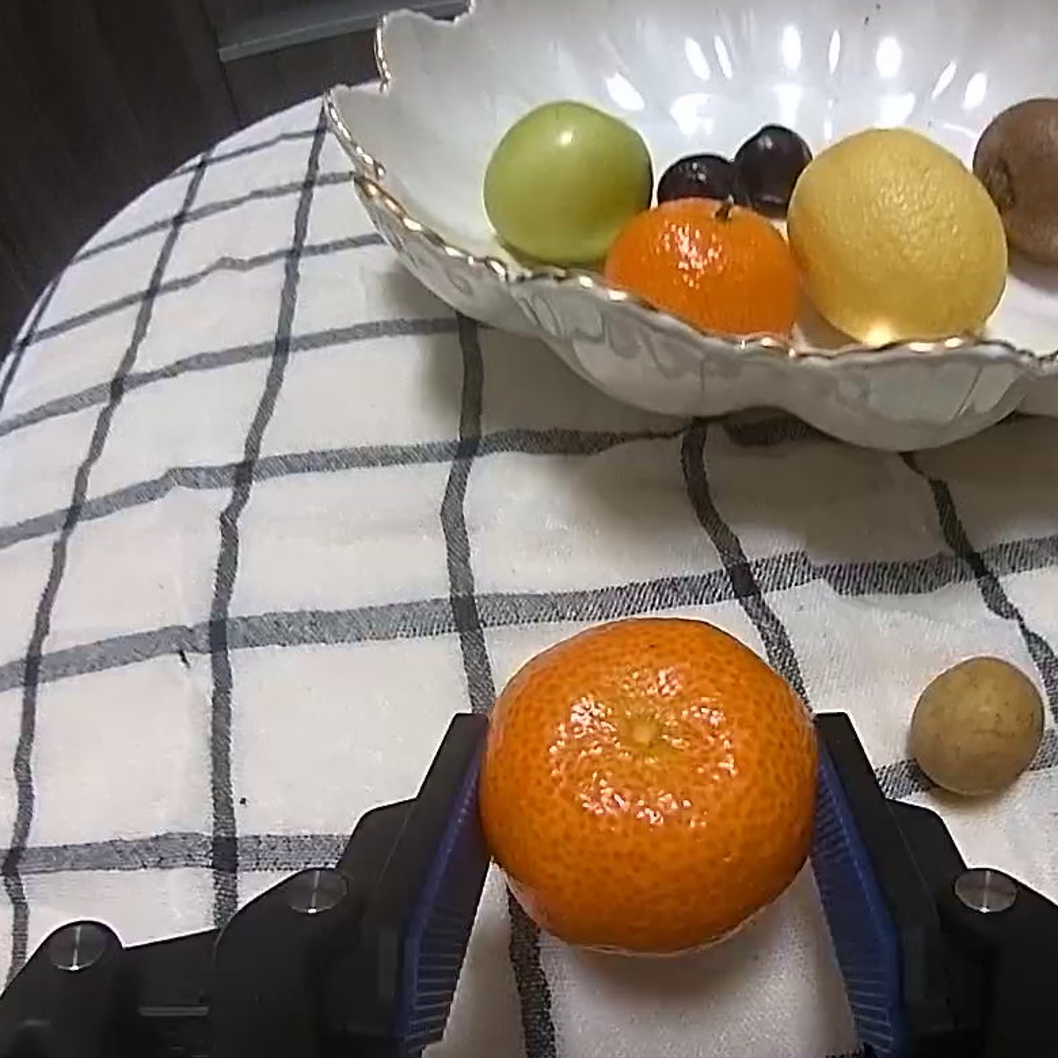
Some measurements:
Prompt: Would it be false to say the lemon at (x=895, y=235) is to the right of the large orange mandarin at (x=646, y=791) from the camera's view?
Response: no

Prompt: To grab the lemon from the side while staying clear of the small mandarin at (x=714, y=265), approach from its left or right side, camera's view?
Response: right

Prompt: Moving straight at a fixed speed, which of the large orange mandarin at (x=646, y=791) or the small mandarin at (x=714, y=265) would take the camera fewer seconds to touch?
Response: the large orange mandarin

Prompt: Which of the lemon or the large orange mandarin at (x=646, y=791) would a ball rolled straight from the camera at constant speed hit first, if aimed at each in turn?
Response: the large orange mandarin

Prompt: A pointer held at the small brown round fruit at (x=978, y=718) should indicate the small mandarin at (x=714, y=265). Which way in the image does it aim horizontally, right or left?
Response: left

